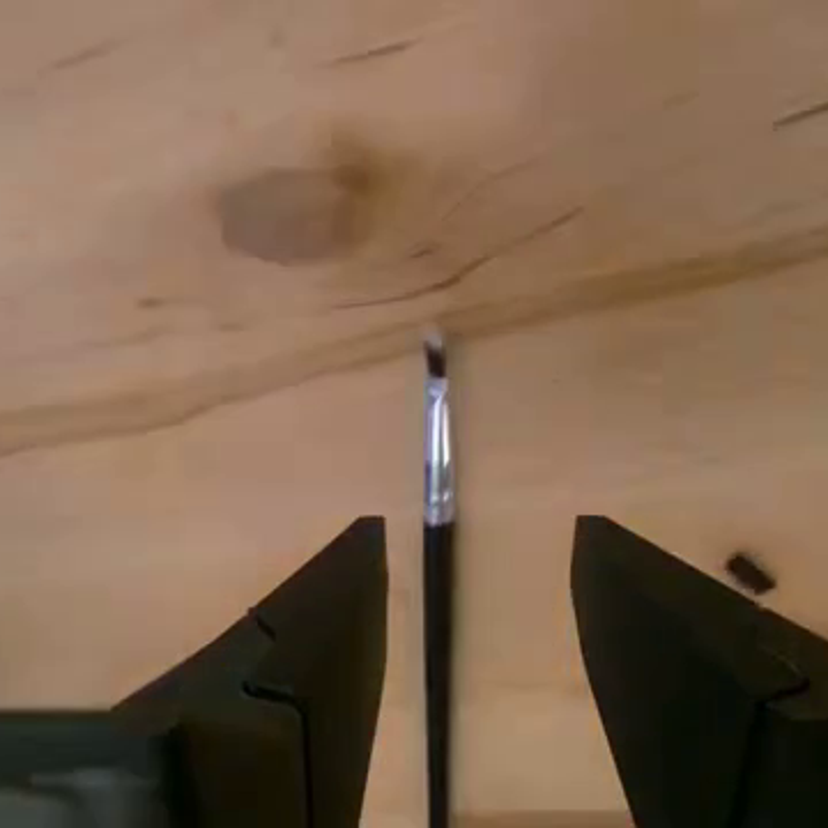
### What depth would a depth sensor at the camera report for the paintbrush at (435,518)?
Maybe 14.9 cm.

### distance left right from fingers to the paintbrush at (435,518)?
I'd say 0.8 cm left.

